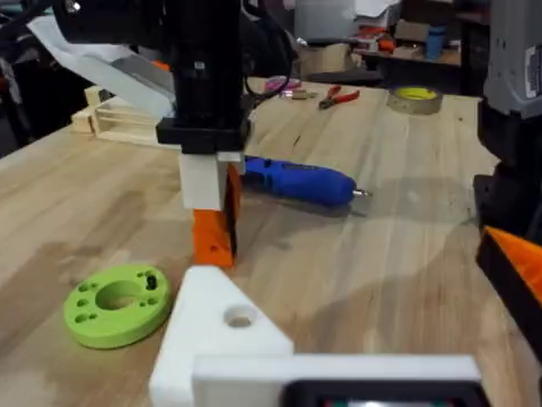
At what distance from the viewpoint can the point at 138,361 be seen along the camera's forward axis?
13.14 inches

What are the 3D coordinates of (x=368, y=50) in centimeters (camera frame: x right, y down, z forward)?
(44.9, -70.2, 187.4)

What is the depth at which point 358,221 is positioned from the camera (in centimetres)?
49.0

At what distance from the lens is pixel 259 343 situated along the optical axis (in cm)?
12.3

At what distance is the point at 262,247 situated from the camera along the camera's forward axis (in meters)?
0.45

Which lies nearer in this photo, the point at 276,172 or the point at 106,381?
the point at 106,381

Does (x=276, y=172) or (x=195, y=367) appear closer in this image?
(x=195, y=367)

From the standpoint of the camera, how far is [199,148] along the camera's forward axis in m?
0.32

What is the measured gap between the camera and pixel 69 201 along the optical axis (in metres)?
0.54

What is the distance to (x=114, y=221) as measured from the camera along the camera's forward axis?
0.50 m

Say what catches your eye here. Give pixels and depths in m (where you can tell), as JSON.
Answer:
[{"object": "bare white holder", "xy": [220, 331], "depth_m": 0.132}, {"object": "blue screwdriver", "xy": [302, 182], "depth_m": 0.507}, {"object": "lime-green ring disc", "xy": [115, 304]}]

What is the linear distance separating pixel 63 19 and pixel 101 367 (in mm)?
255

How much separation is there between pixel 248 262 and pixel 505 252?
0.944ft

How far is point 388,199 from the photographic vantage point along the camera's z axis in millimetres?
531

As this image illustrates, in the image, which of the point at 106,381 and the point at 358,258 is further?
the point at 358,258

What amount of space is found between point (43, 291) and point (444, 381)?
404 mm

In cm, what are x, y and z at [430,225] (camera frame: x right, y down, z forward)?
(19.0, 2.6, 48.0)

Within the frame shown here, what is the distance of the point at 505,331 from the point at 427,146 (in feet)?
1.26
